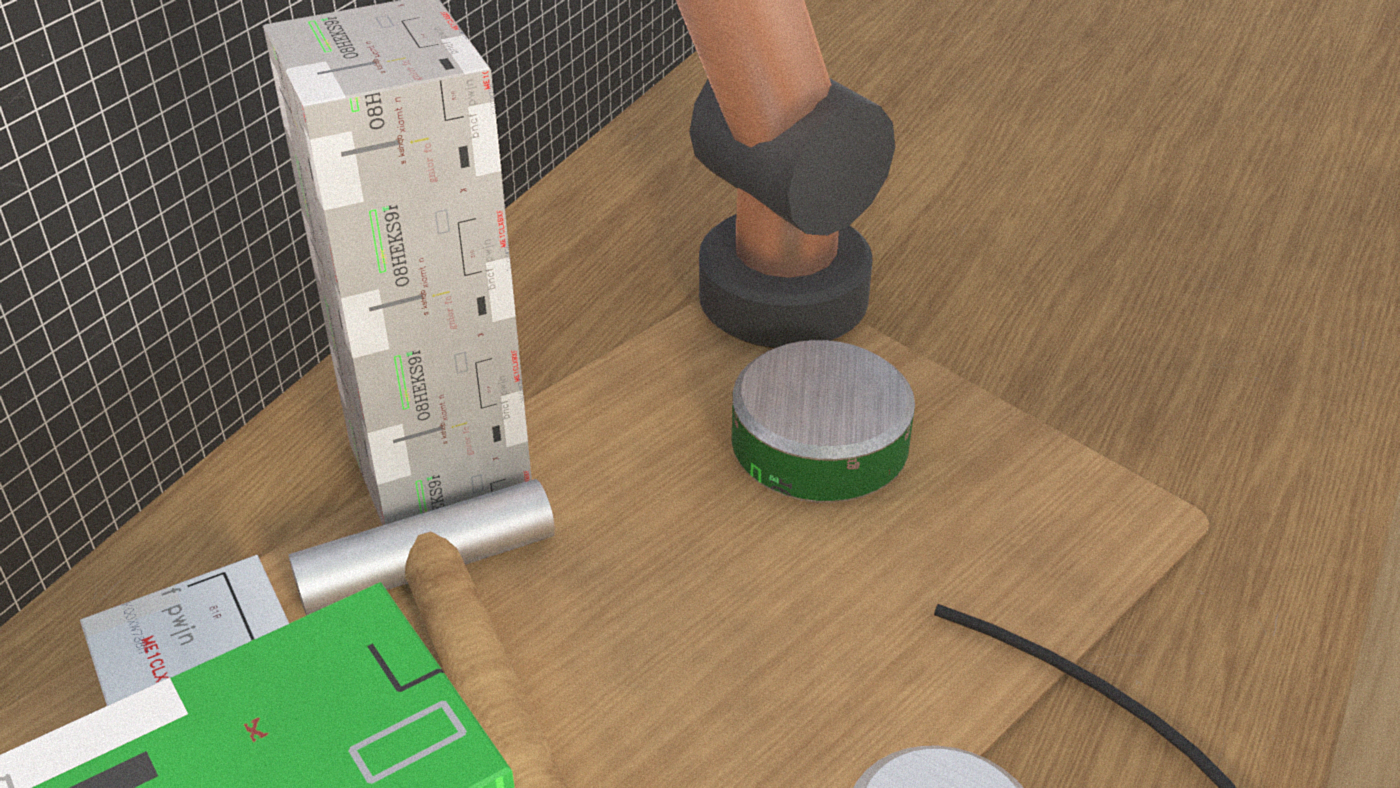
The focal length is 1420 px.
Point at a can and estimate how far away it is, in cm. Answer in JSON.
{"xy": [822, 421], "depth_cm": 64.6}
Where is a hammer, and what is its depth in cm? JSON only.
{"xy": [451, 604], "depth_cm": 57.3}
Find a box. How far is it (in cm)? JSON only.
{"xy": [407, 247], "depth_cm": 54.9}
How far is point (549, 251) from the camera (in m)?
0.816
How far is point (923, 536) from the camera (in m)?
0.639
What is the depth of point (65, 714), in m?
0.562
